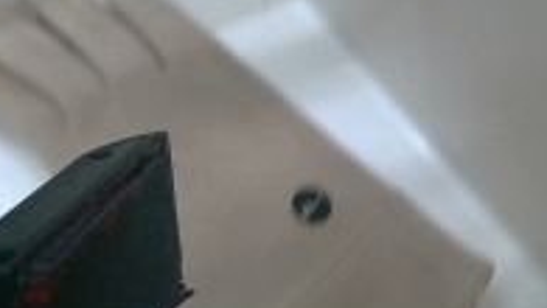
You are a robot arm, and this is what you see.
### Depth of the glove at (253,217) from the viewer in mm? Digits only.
224

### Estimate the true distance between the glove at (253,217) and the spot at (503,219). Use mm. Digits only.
100

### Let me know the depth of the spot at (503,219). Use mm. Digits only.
236

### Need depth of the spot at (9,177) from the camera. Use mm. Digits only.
270

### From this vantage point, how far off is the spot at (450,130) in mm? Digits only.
246

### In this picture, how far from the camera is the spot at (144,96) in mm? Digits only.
243

